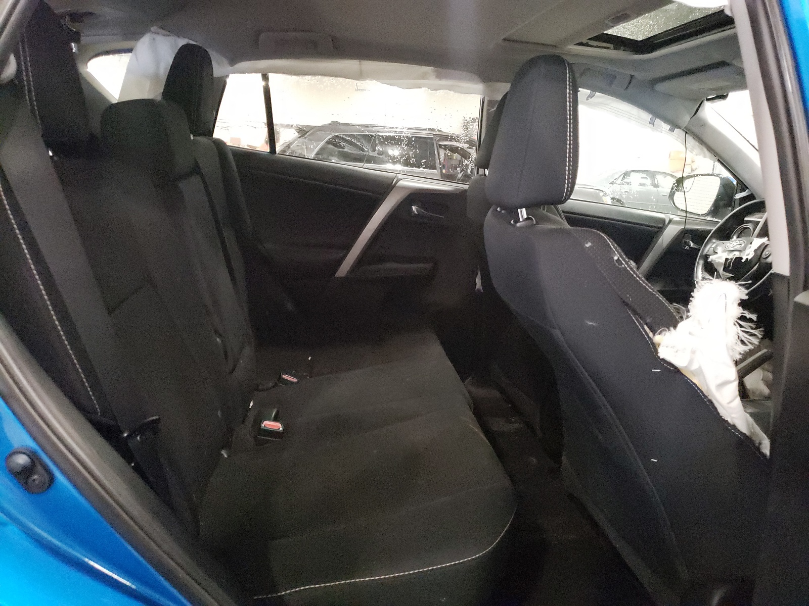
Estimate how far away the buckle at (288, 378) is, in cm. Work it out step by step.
Opposite edges: (278, 377), (299, 381)
Actual span ≈ 5.7 cm
Span in pixels = sqrt((299 - 278)^2 + (381 - 377)^2) = 21 px
Focal length ≈ 610 px
Distance = focal length * actual span / span in pixels = 610 * 5.7 / 21 = 165.6 cm
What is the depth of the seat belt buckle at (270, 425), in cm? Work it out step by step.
Opposite edges: (268, 407), (268, 440)
Actual span ≈ 7.1 cm
Span in pixels = 440 - 407 = 33 px
Distance = focal length * actual span / span in pixels = 610 * 7.1 / 33 = 131.2 cm
